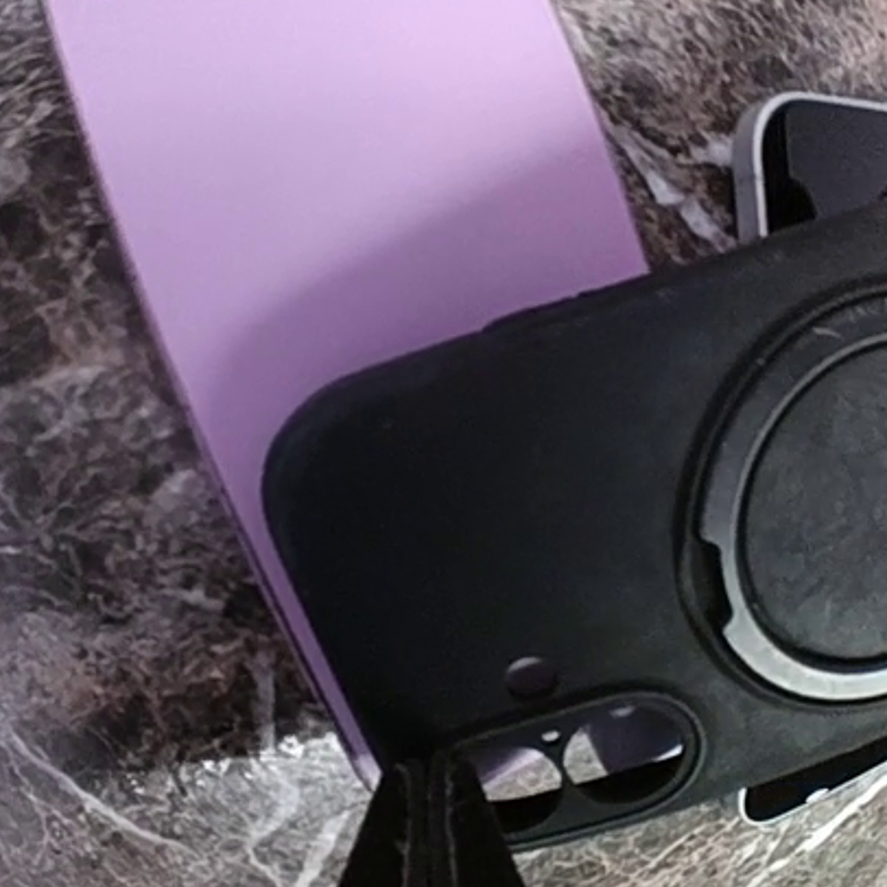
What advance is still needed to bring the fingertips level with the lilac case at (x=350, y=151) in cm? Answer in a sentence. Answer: Only counting the approach direction, the lilac case at (x=350, y=151) is forward of the fingertip plane by 3.8 cm.
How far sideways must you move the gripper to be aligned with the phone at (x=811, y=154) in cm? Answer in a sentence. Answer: Taken left-right from the claw, the phone at (x=811, y=154) is located 6.6 cm to the right.
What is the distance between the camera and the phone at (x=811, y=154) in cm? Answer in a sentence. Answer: From the lens, the phone at (x=811, y=154) is about 11.3 cm away.
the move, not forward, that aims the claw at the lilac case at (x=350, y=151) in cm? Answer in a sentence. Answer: Depth aside, aligning with the lilac case at (x=350, y=151) needs a move of 1.1 cm to the left and 7.8 cm up.
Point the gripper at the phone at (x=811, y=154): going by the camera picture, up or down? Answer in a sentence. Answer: In the camera picture, the vertical way to aim at the phone at (x=811, y=154) is up.
